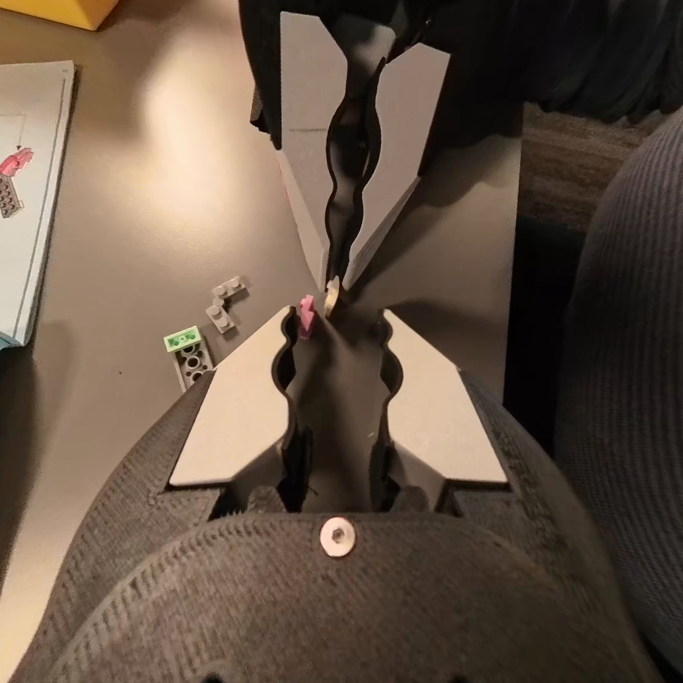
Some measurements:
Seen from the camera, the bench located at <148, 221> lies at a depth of 16 centimeters.
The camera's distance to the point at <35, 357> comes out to 14 centimeters.
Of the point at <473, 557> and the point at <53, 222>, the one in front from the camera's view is the point at <473, 557>.
